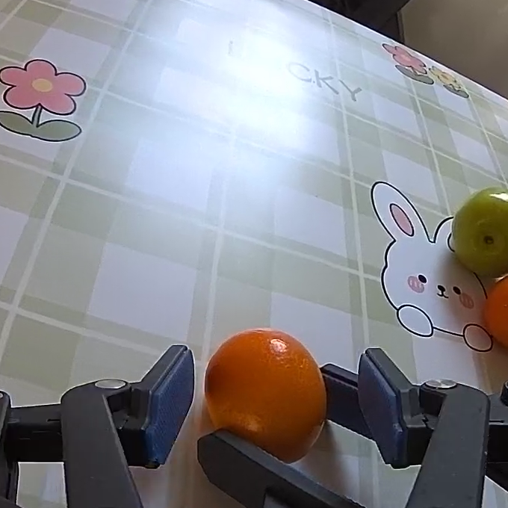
**Question:** Hauling the round green apple at (494,231) over to the large round orange at (265,388), which side of the round green apple at (494,231) is the trailing side, left or right?
**Answer:** right

**Question:** If the large round orange at (265,388) and the round green apple at (494,231) traded places, would the large round orange at (265,388) end up to the left or right of the round green apple at (494,231)?
**Answer:** right

